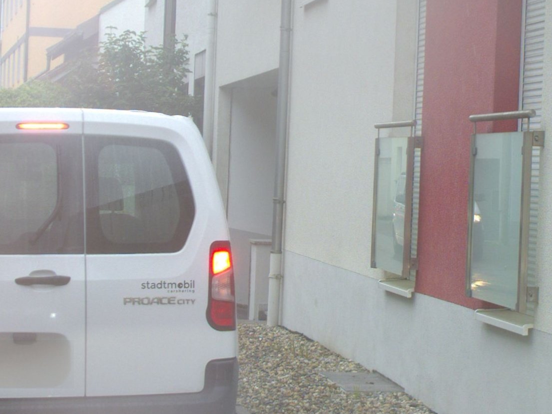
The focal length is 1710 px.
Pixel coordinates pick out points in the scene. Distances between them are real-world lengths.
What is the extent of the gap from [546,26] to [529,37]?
162 mm

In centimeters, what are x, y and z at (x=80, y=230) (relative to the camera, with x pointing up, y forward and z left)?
(-10, 763, 87)

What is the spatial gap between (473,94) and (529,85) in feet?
2.39

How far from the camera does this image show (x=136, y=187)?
7.75m

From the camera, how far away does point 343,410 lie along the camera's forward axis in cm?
1122

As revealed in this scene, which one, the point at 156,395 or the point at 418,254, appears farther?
the point at 418,254

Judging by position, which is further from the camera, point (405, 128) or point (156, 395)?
point (405, 128)

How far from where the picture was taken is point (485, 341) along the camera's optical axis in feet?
33.1

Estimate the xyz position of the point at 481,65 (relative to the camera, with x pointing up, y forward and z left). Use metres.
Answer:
(0.86, 10.41, -1.25)

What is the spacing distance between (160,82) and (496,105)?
44.0ft

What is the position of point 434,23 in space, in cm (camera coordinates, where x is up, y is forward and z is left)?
(131, 1224, -114)

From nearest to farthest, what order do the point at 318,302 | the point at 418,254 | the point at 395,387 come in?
1. the point at 418,254
2. the point at 395,387
3. the point at 318,302

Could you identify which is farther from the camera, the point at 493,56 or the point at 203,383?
the point at 493,56

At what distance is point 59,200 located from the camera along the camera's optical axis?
766 cm

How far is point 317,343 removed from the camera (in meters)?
14.9

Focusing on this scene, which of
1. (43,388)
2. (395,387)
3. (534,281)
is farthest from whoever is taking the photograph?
(395,387)

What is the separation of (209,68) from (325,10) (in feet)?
32.0

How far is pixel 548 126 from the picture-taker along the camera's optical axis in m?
9.45

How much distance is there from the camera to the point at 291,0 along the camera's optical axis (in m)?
17.6

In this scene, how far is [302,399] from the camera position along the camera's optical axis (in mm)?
11540

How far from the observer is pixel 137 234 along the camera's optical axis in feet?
25.3

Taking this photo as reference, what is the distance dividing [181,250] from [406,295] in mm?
4410

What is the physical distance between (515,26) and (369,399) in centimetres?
288
